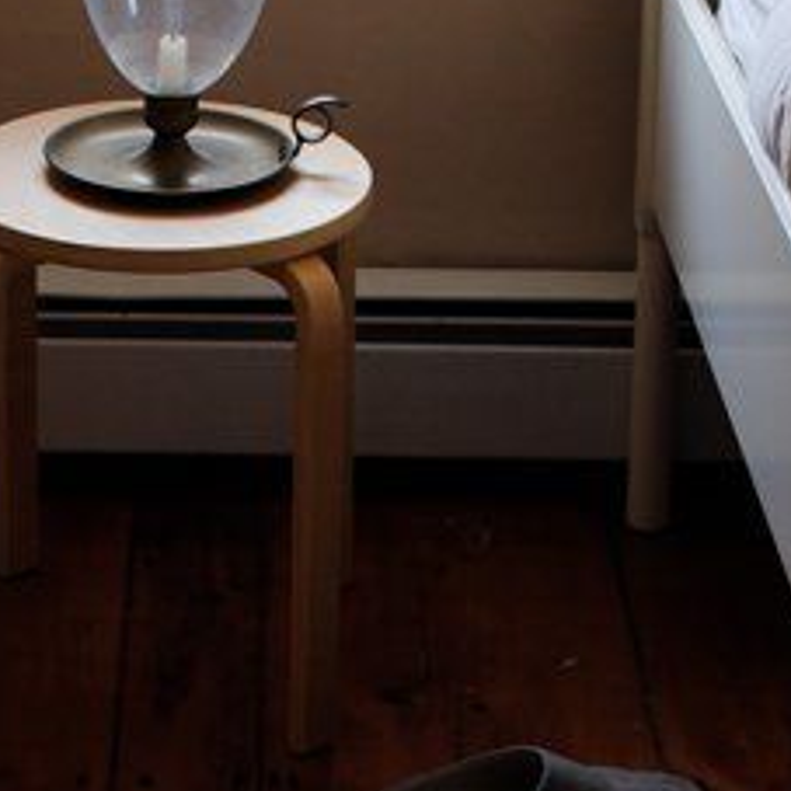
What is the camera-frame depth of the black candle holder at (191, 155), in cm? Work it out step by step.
Opposite edges: (42, 147), (331, 138)
Actual size parallel to the image plane ≈ 21.7 cm
Apparent size = √((331 − 42)² + (147 − 138)²) = 289 px
Focal length ≈ 3340 px
Distance = focal length × actual size ÷ apparent size = 3340 × 21.7 ÷ 289 = 250.8 cm
